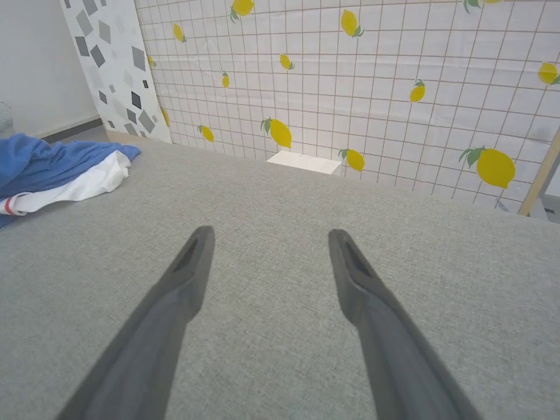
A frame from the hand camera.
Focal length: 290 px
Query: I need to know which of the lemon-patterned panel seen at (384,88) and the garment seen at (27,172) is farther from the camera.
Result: lemon-patterned panel
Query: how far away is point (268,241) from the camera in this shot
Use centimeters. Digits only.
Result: 24.8
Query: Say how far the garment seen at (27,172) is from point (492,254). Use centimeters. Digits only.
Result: 45.9
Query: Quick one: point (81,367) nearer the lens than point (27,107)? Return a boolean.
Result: true
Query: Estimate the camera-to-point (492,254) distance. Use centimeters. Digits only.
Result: 23.1
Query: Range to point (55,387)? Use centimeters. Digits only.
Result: 15.3
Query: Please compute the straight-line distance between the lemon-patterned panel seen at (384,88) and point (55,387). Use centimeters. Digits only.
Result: 79.4
